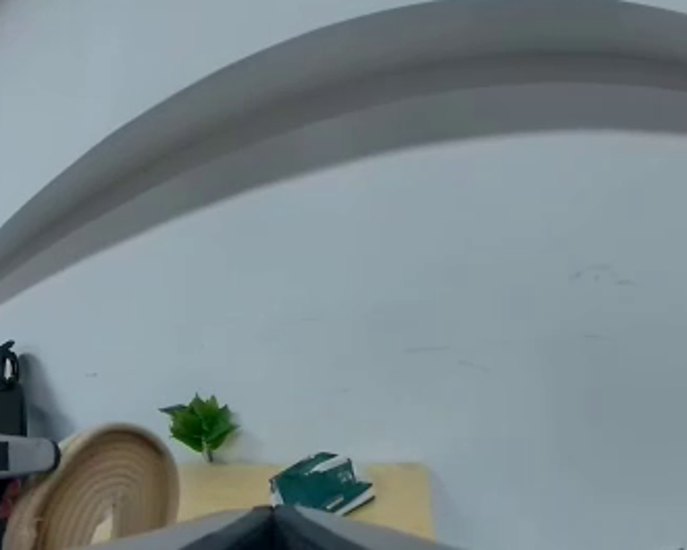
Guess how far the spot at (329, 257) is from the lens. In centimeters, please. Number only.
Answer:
60.5
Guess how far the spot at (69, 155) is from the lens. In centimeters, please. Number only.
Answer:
54.2
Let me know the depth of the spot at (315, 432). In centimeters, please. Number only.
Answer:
59.6
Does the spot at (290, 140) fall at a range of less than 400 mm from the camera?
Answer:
Nope.
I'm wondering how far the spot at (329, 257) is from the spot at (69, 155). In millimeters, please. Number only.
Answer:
625
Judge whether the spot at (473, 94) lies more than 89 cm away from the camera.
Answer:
Nope.
